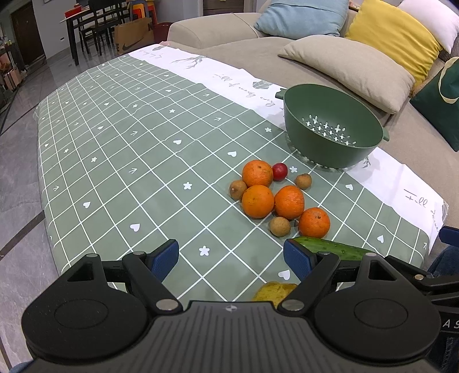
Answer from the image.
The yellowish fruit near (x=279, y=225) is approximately 1.1 inches in width.
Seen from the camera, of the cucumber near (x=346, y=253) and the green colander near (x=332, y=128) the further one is the green colander.
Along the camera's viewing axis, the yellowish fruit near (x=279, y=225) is 10.5 inches out.
